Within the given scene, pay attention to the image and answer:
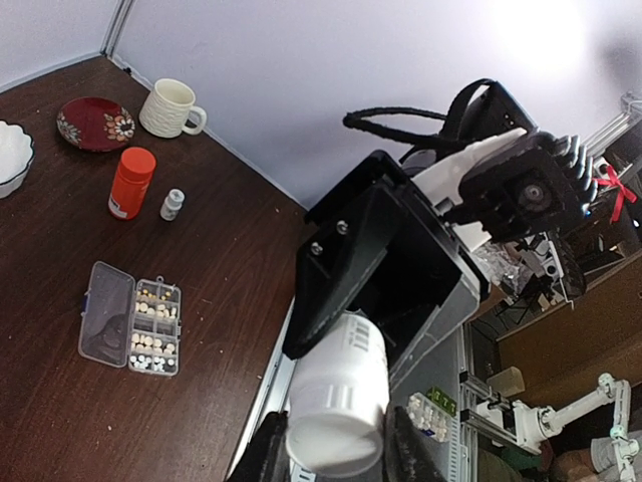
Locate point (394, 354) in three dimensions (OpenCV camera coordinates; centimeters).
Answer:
(2.7, 4.3, 13.5)

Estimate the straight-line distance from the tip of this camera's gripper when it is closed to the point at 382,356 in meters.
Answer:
0.03

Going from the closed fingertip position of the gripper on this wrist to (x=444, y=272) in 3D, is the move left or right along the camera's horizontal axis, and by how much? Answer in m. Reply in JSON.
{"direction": "right", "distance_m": 0.054}

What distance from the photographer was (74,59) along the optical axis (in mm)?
535

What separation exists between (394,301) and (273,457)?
4.78 inches

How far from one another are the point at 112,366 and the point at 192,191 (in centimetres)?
34.9

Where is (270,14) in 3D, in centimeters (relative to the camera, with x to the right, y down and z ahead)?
(-12.3, -48.4, 57.0)

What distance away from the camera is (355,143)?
0.72 metres

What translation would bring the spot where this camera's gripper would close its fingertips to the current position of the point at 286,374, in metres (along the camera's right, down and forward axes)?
(-0.070, 0.139, 0.408)

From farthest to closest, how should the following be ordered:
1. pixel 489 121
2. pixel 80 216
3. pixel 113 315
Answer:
pixel 80 216, pixel 113 315, pixel 489 121

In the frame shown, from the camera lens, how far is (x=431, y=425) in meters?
0.61

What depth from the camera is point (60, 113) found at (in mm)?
434

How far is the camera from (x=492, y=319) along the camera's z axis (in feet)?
10.35

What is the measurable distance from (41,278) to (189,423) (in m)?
0.27

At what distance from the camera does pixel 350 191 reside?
0.18 meters

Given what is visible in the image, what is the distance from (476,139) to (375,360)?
0.16 m

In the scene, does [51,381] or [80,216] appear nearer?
[51,381]

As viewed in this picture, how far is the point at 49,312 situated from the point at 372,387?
1.392 ft

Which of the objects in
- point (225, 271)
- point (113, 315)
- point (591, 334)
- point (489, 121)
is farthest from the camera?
point (591, 334)

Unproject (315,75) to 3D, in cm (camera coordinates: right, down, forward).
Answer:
(-3.1, -36.4, 64.0)

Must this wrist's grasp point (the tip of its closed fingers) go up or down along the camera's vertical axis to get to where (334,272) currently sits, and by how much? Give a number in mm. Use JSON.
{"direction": "up", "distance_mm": 45}

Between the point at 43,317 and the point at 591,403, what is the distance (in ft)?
3.88

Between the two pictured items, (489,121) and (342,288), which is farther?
(489,121)

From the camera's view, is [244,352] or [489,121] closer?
[489,121]

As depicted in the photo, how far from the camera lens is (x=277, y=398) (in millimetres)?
467

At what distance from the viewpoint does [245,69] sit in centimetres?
65.4

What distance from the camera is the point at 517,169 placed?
4.24 inches
